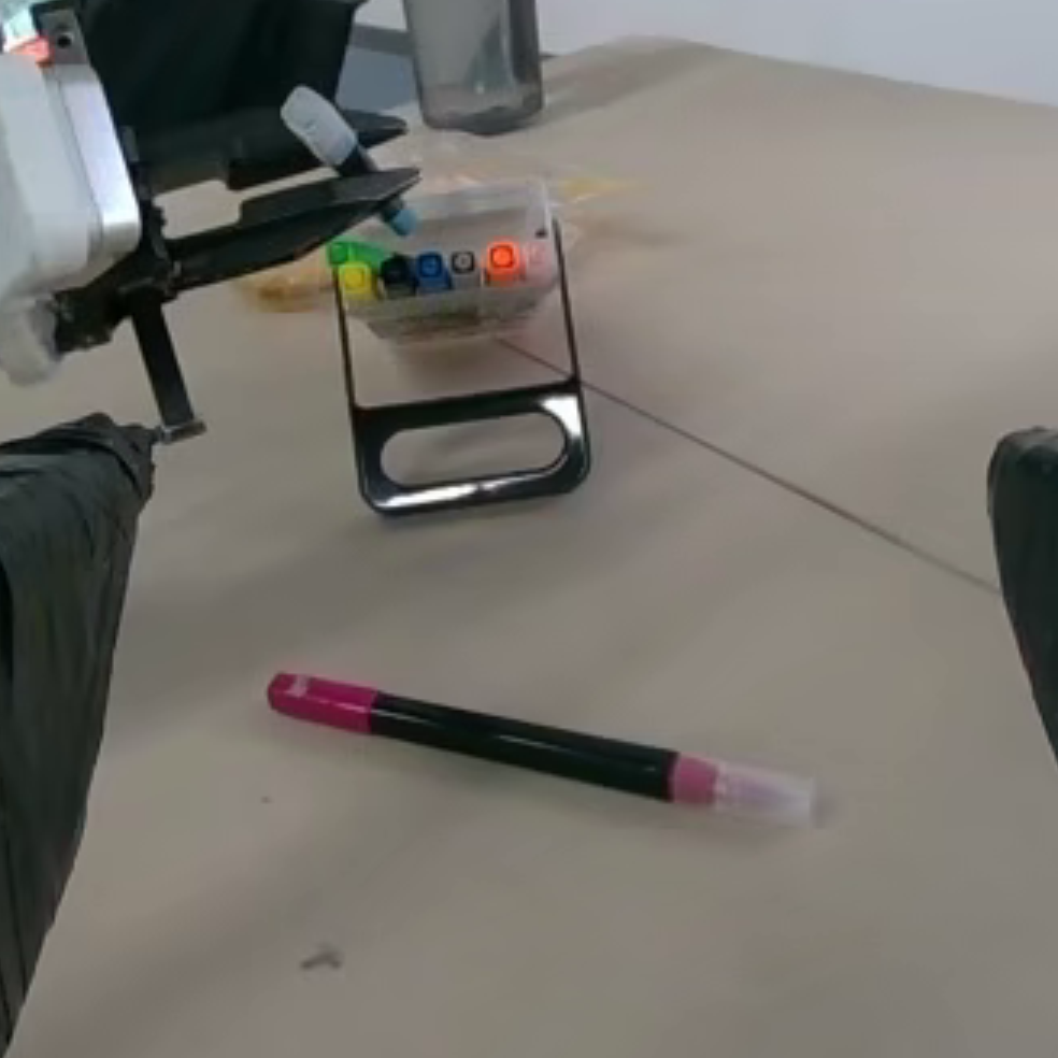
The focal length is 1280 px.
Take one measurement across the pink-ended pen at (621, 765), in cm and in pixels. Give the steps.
Real size ≈ 13.9 cm
Endpoints: (268, 690), (813, 807)
Size in the image = √((813 − 268)² + (807 − 690)²) = 557 px
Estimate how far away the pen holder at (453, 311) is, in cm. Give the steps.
Real size ≈ 10.4 cm
Endpoints: (438, 195), (480, 505)
Size in the image = √((480 − 438)² + (505 − 195)²) = 313 px
Distance from the camera = focal length × real size ÷ size in the image = 1280 × 10.4 ÷ 313 = 42.5 cm
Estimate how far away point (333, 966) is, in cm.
26.6
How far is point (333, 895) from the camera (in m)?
0.283
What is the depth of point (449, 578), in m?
0.380
